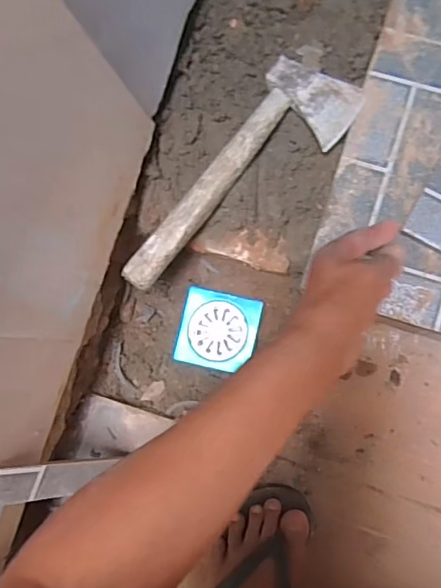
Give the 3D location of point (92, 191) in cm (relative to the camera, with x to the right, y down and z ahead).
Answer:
(-11.7, -9.5, 51.2)

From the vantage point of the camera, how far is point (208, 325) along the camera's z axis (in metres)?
0.662

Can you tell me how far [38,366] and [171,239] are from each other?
0.195 meters

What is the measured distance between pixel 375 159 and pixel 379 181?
2.5 centimetres

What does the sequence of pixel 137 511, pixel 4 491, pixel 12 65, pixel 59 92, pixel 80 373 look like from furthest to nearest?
pixel 80 373
pixel 4 491
pixel 59 92
pixel 12 65
pixel 137 511

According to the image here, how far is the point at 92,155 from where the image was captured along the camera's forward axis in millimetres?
496

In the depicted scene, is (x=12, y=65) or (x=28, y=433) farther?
(x=28, y=433)

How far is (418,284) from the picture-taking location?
1.688 feet

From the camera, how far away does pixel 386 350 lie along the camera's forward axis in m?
0.591

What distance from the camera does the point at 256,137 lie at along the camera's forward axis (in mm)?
578

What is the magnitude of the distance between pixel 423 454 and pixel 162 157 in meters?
0.478

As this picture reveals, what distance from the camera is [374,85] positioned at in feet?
1.832

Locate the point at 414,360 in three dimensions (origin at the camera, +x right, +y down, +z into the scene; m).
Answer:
(0.243, 0.084, 0.581)

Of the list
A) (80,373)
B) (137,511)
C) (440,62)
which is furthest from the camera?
(80,373)

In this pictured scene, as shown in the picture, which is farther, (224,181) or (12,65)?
(224,181)

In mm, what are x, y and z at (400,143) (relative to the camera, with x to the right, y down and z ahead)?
(202, -165, 542)

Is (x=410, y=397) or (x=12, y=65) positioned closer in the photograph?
(x=12, y=65)

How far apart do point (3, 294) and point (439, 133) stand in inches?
18.16

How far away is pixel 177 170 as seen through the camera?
0.615 metres

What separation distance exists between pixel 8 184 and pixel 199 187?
0.228 metres

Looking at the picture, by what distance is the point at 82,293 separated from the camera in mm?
544

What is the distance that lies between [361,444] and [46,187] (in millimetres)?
441

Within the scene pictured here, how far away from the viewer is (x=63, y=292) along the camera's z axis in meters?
0.508
